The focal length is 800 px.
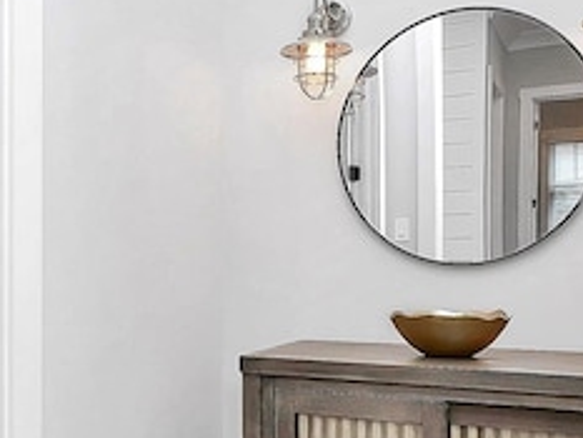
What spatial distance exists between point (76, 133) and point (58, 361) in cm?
49

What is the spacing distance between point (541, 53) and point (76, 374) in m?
1.41

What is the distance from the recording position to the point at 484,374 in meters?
1.67

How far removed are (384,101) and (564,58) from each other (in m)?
0.46

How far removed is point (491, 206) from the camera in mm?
2153

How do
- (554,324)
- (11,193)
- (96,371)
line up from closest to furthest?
(11,193) < (96,371) < (554,324)

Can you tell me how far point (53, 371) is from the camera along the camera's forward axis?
63.5 inches

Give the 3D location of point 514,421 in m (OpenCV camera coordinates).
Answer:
(0.46, 0.42, 1.68)

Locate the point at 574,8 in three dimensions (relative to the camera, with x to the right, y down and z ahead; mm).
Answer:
(701, -524, 2114)

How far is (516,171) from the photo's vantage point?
2132mm

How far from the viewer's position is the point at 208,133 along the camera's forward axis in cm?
232

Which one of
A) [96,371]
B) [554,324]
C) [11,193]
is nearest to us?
[11,193]

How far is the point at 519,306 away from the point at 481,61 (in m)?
0.65

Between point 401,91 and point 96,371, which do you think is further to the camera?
point 401,91

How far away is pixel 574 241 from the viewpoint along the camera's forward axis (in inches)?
82.5

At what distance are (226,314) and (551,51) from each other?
3.75 ft

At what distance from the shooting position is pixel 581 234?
6.85 feet

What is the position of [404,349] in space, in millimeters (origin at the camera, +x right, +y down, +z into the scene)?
(282, 335, 2064)

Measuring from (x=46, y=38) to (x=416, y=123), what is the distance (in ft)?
3.47

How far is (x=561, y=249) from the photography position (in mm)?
2105

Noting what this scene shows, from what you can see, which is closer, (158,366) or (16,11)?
(16,11)

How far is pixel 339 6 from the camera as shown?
90.6 inches
